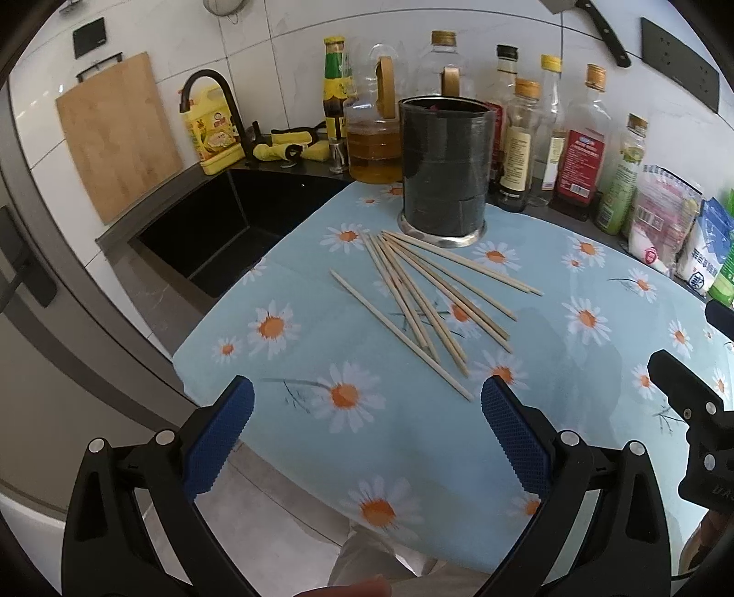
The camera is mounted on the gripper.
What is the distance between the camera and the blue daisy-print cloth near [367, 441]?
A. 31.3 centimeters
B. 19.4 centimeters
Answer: B.
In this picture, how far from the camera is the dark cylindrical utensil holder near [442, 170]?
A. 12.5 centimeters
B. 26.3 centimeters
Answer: B.
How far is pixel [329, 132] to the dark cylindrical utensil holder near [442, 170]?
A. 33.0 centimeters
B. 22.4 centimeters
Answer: A.
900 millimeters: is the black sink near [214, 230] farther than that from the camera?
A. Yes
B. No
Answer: B.
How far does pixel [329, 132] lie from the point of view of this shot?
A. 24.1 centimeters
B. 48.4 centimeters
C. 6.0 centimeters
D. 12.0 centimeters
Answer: B.
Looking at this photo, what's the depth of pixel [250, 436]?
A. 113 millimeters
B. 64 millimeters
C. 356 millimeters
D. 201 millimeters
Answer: D.
